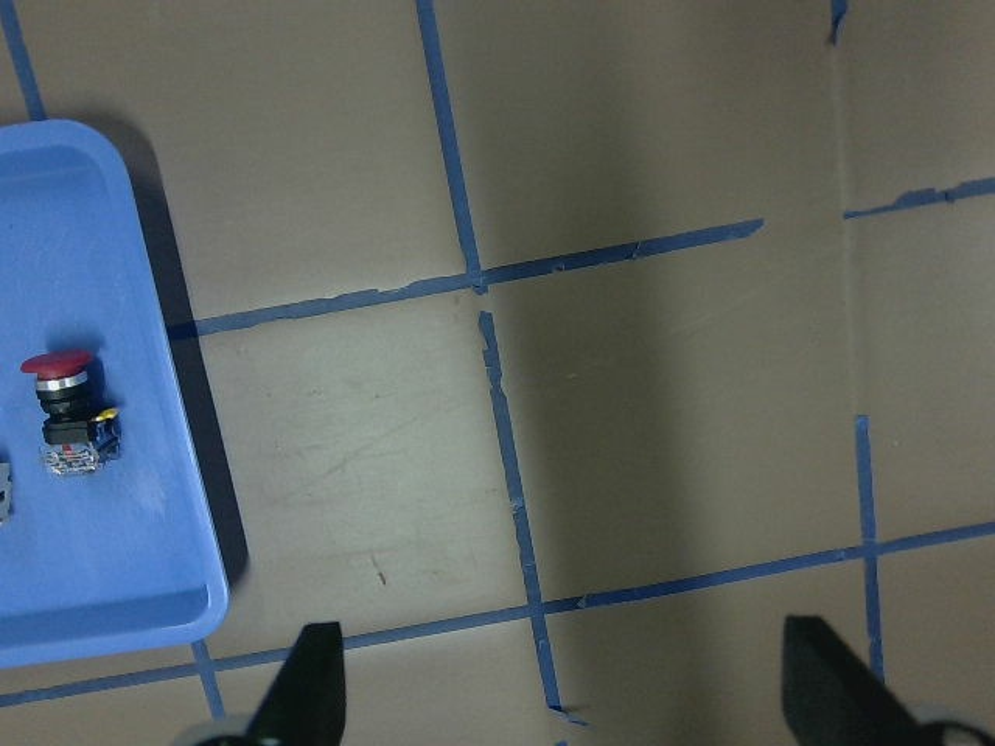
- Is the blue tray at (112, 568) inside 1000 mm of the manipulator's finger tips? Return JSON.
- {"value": true}
